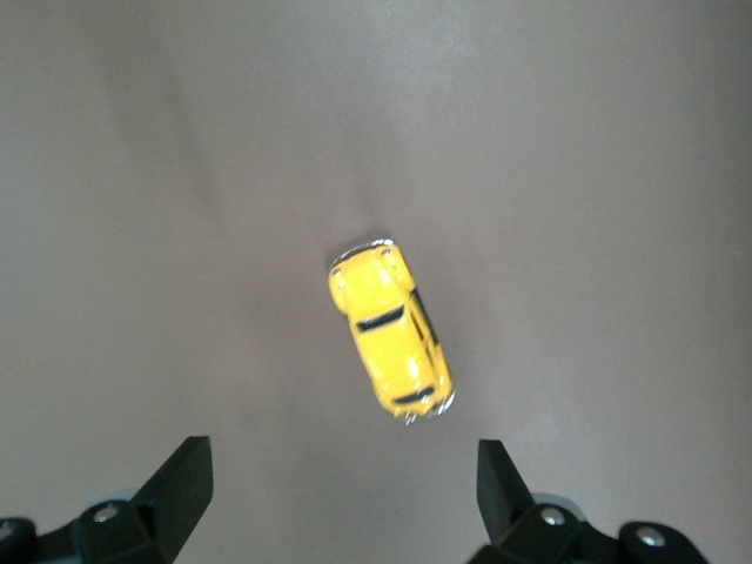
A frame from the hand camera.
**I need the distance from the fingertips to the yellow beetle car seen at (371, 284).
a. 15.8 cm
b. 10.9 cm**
b

